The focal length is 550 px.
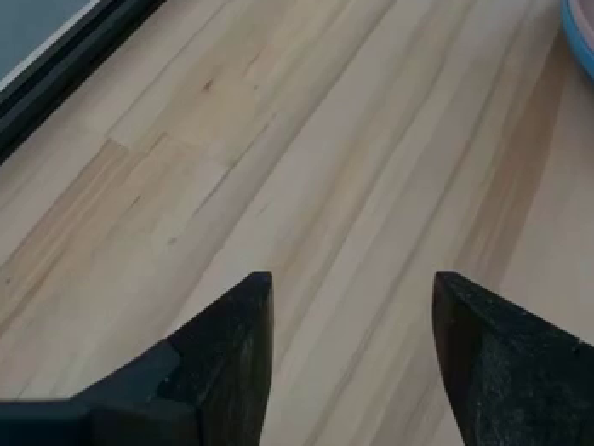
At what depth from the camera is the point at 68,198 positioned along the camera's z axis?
0.300 m

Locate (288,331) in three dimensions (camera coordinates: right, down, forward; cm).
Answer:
(-0.4, 5.4, 28.0)

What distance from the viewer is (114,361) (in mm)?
266

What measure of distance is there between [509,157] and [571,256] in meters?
0.070

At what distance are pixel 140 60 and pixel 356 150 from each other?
14.7 centimetres

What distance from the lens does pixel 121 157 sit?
314mm

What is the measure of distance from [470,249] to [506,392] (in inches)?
9.53

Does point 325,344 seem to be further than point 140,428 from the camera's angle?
Yes

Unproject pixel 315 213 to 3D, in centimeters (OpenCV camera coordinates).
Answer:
(1.1, -0.5, 30.9)

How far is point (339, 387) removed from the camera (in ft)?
0.885

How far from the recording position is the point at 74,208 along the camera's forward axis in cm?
29.8

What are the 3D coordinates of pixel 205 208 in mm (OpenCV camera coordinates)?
(-50, -8, 305)

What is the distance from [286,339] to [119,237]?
0.337ft

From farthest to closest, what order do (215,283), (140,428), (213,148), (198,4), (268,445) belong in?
(198,4) → (213,148) → (215,283) → (268,445) → (140,428)

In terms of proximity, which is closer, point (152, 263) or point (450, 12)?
point (152, 263)

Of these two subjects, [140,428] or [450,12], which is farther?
[450,12]

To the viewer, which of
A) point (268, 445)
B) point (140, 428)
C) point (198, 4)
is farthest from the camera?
point (198, 4)

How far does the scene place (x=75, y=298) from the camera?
277 millimetres

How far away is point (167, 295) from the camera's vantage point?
282 mm

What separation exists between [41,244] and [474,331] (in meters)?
0.258

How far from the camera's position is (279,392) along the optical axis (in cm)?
26.7

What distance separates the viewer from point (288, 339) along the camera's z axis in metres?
0.278

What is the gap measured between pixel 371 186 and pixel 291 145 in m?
0.053
